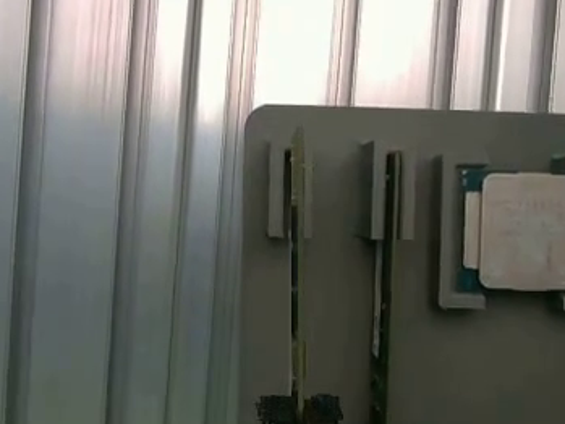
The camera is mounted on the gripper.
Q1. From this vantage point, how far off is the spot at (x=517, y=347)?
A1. About 24.8 cm.

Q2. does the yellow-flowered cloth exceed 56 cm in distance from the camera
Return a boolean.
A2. Not in view.

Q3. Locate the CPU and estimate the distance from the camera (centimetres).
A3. (x=528, y=232), 23.6 cm

